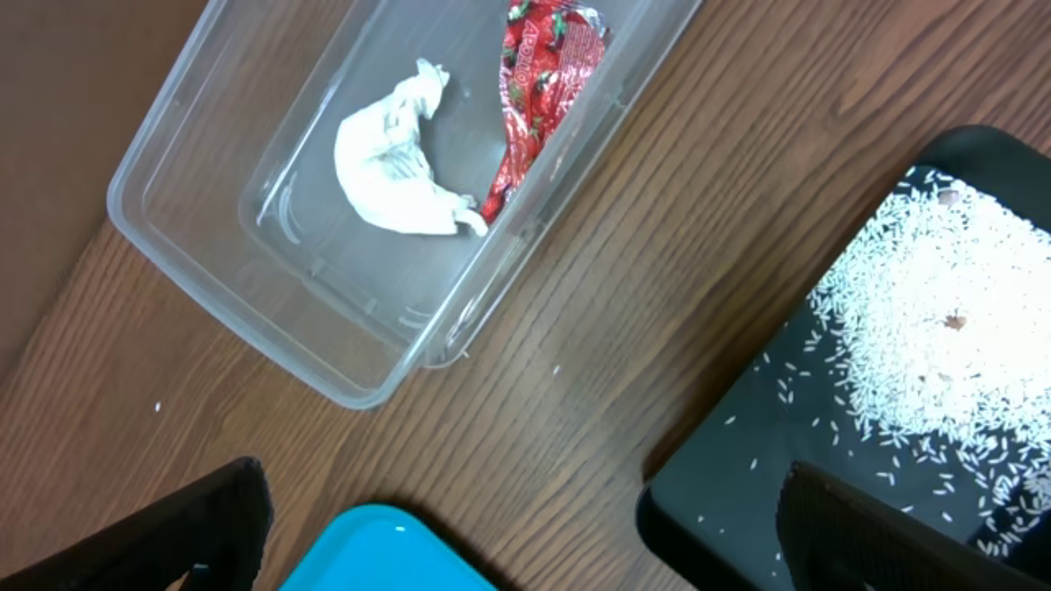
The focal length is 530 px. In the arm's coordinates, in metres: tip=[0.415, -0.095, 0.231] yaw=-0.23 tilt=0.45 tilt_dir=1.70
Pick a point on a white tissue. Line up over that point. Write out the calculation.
White tissue: at (403, 204)
Where the gripper would land: (586, 347)
Error right in the picture ~ -0.105 m
Error up in the picture ~ 0.084 m
Picture right, in the arm's axes = (cos(yaw), sin(yaw)) = (cos(-0.23), sin(-0.23)) = (0.974, -0.228)
Picture up, in the arm's axes = (-sin(yaw), cos(yaw)) = (0.228, 0.974)
Move = error right * picture right + error up * picture up = -0.105 * (0.974, -0.228) + 0.084 * (0.228, 0.974) = (-0.083, 0.106) m
Target = tip + move = (0.415, -0.095) + (-0.083, 0.106) = (0.332, 0.011) m
Length of the move = sqrt((-0.083)**2 + 0.106**2) = 0.135 m
Already lined up (within 0.02 m)? 0.135 >= 0.02, so no
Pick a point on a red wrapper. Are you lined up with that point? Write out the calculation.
Red wrapper: at (555, 30)
Where the gripper would land: (586, 347)
Error right in the picture ~ -0.016 m
Error up in the picture ~ 0.176 m
Picture right, in the arm's axes = (cos(yaw), sin(yaw)) = (cos(-0.23), sin(-0.23)) = (0.974, -0.228)
Picture up, in the arm's axes = (-sin(yaw), cos(yaw)) = (0.228, 0.974)
Move = error right * picture right + error up * picture up = -0.016 * (0.974, -0.228) + 0.176 * (0.228, 0.974) = (0.025, 0.175) m
Target = tip + move = (0.415, -0.095) + (0.025, 0.175) = (0.440, 0.080) m
Length of the move = sqrt(0.025**2 + 0.175**2) = 0.177 m
Lined up (within 0.02 m)? 0.177 >= 0.02, so no
